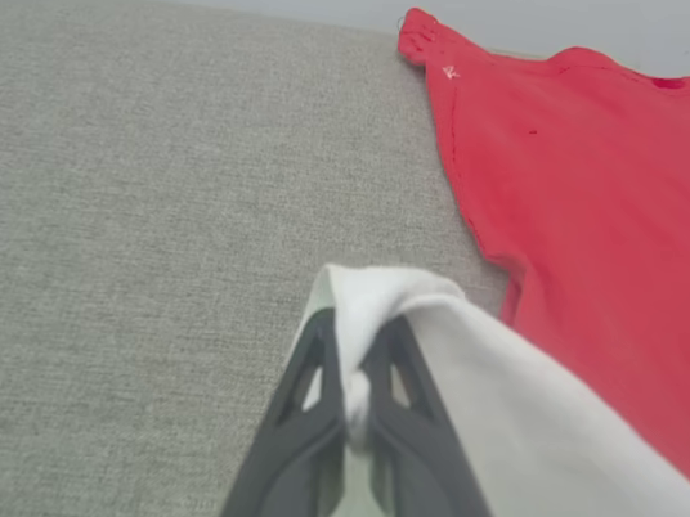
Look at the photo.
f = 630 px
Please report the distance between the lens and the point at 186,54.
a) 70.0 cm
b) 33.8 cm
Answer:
b
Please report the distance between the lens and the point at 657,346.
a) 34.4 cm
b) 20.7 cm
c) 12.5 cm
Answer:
b
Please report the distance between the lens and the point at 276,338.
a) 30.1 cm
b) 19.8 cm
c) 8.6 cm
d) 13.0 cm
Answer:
b
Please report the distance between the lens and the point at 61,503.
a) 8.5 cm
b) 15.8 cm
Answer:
b
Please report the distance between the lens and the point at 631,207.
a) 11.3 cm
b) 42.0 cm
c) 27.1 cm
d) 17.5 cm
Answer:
c
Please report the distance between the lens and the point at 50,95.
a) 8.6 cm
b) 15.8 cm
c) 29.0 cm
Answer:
c
